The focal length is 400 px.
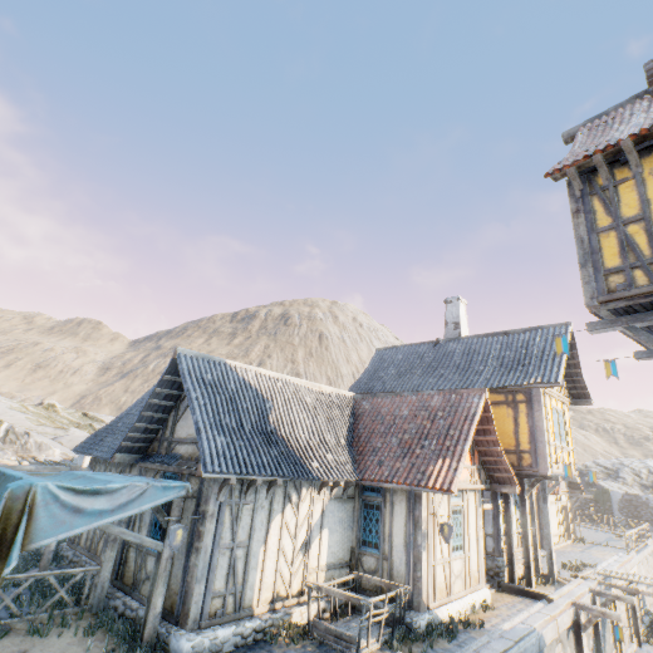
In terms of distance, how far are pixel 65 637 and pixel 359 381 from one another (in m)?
14.5

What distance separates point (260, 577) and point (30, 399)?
80.8m

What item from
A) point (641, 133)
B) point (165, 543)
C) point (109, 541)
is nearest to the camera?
point (641, 133)

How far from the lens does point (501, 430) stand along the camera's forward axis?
1551 centimetres

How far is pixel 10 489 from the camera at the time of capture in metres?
7.43

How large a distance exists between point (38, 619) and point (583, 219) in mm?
14882

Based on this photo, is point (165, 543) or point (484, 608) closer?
point (165, 543)

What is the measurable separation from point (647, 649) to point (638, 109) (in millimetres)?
23899

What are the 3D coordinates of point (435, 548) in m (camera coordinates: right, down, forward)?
(3.07, 6.17, 11.51)

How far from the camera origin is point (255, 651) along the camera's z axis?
29.7ft

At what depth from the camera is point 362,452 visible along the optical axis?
44.2ft

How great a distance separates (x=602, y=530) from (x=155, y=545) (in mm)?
37834

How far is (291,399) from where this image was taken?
44.4 feet

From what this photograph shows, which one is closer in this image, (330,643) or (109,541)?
(330,643)

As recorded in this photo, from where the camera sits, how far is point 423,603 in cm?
1081

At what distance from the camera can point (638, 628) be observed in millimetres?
19373

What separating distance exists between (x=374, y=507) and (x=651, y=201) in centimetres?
1038

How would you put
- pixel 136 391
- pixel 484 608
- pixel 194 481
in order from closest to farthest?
pixel 194 481 < pixel 484 608 < pixel 136 391

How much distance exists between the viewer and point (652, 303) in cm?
694

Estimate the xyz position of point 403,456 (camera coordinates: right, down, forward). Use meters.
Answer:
(2.39, 3.93, 12.40)

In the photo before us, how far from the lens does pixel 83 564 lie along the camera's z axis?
13446 millimetres

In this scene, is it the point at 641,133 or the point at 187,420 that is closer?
the point at 641,133

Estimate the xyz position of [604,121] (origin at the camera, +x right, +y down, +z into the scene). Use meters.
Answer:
(7.12, -5.24, 9.59)
